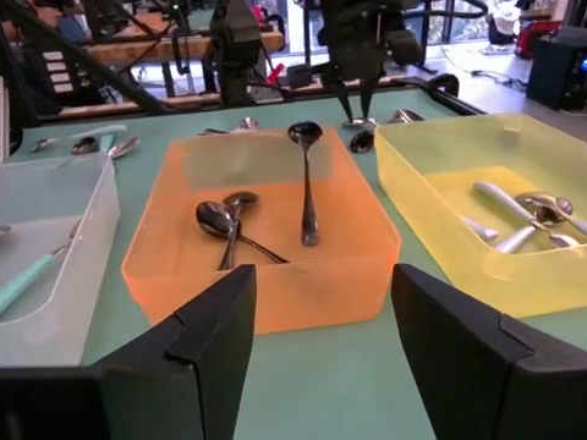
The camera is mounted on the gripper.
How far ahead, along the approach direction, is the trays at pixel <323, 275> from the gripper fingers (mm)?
140
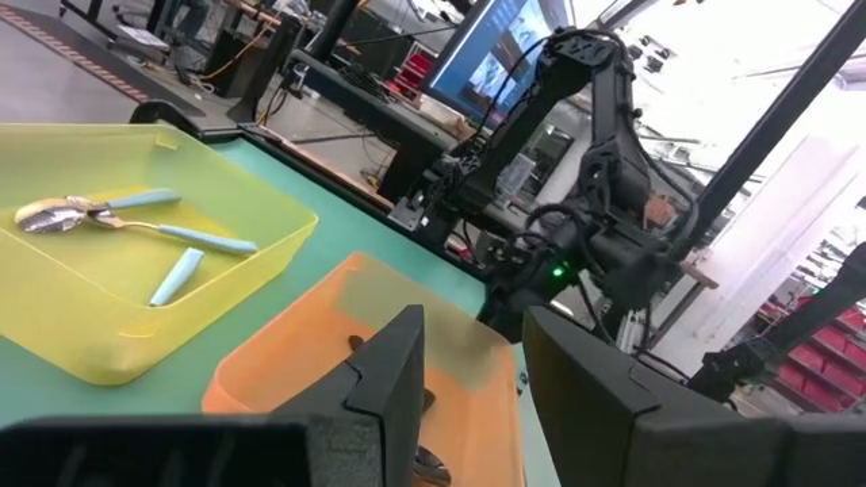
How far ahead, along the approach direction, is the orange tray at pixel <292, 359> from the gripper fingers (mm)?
216
